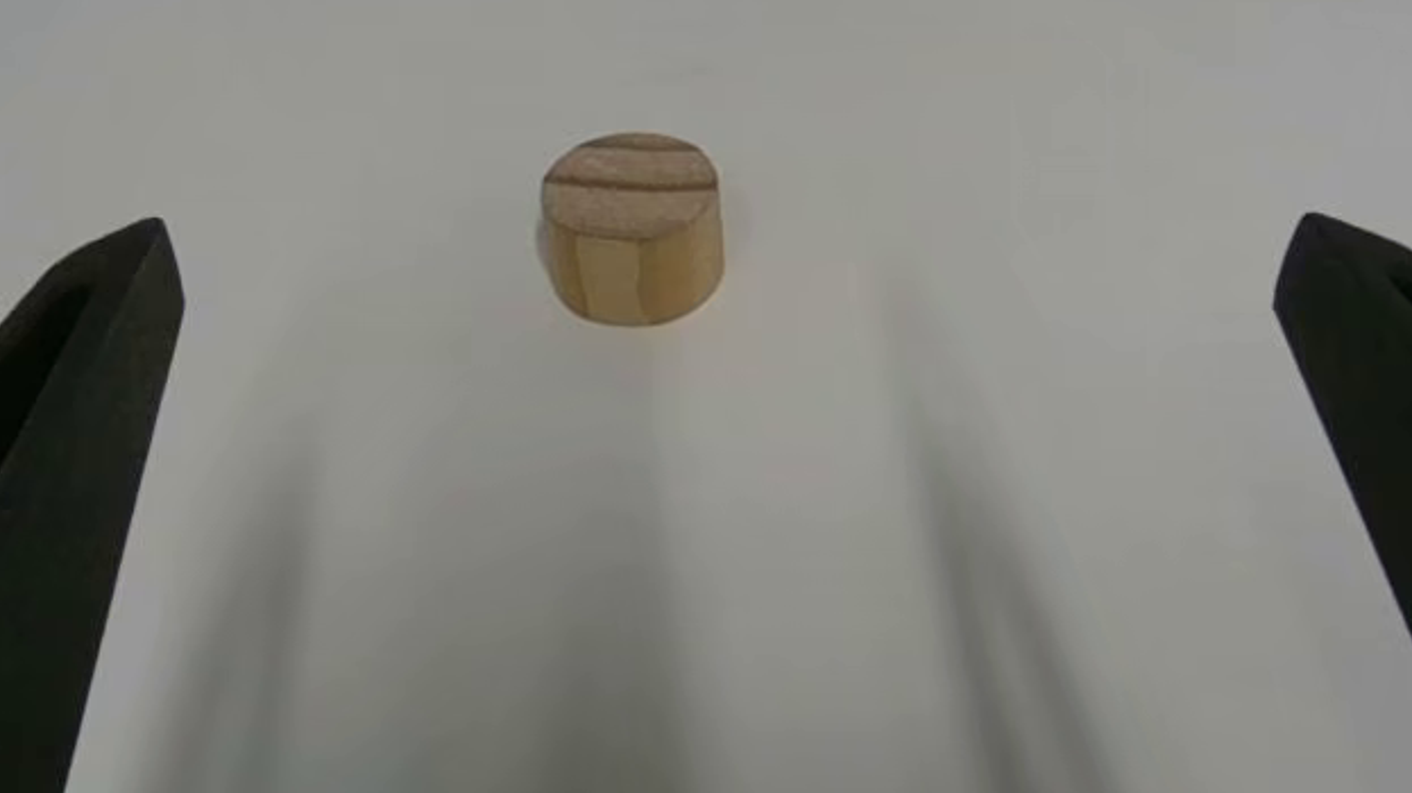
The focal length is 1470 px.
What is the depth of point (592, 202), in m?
0.257
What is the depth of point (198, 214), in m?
0.301
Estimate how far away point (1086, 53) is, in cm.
31.4
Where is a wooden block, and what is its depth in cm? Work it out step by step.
Pixel: (631, 189)
Edges: (632, 134), (632, 325)
Apparent size = 325 − 134 = 191 px
Real size ≈ 3.5 cm
Depth = focal length × real size / apparent size = 1470 × 3.5 / 191 = 26.9 cm
